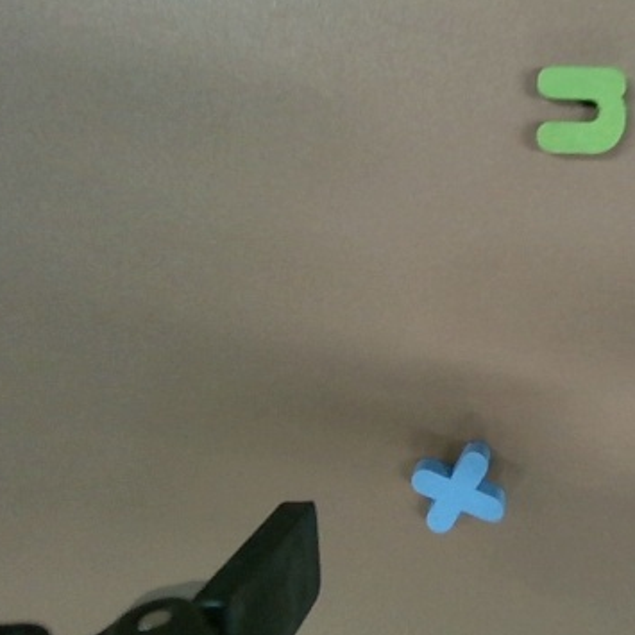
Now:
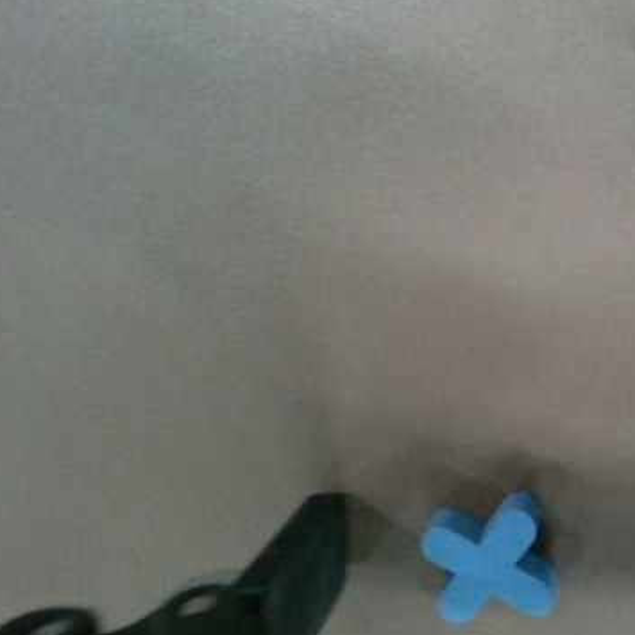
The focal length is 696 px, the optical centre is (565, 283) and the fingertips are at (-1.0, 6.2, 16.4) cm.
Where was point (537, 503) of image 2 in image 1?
[488, 447]
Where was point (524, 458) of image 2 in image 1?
[476, 418]
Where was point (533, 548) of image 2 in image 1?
[487, 477]
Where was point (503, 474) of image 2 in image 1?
[462, 430]
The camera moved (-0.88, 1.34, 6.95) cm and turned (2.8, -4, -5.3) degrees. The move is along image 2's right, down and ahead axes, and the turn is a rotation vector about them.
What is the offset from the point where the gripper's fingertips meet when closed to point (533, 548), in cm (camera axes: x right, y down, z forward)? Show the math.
Match in image 1: (487, 477)
Lens distortion: small
Corrected for the turn = (487, 477) rotated by (-2.8, 4, 5.3) degrees = (516, 507)
Disparity in y = 507 - 548 = -41 px
Pixels from centre = 507 - 283 = 224 px
Depth = (focal length * move down - pixels from centre * move ahead) / disparity = (696 * 1.34 - 224 * 6.95) / (-41) = (932.64 - 1556.8) / (-41) = -624.16 / (-41) = 15.2 cm
Right of the camera = (x - centre x) * depth / focal length = (533 - 565) * 15.2 / 696 = -0.7 cm
Down from the camera = (y - centre y) * depth / focal length = (548 - 283) * 15.2 / 696 = 5.8 cm
From the fingertips = (right, down, depth) - fingertips = (-0.7, 5.8, 15.2) - (-1.0, 6.2, 16.4) = (0.3, -0.4, -1.2) cm
Between the fingers? yes
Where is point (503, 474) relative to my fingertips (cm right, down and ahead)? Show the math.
Match in image 1: (462, 430)
Lens distortion: small
Corrected for the turn = (462, 430) rotated by (-2.8, 4, 5.3) degrees = (496, 456)
Disparity in y = 456 - 474 = -18 px
Pixels from centre = 456 - 283 = 173 px
Depth = (focal length * move down - pixels from centre * move ahead) / disparity = (696 * 1.34 - 173 * 6.95) / (-18) = (932.64 - 1202.35) / (-18) = -269.71 / (-18) = 15.0 cm
Right of the camera = (x - centre x) * depth / focal length = (503 - 565) * 15.0 / 696 = -1.3 cm
Down from the camera = (y - centre y) * depth / focal length = (474 - 283) * 15.0 / 696 = 4.1 cm
From the fingertips = (right, down, depth) - fingertips = (-1.3, 4.1, 15.0) - (-1.0, 6.2, 16.4) = (-0.3, -2.1, -1.4) cm
Between the fingers? no
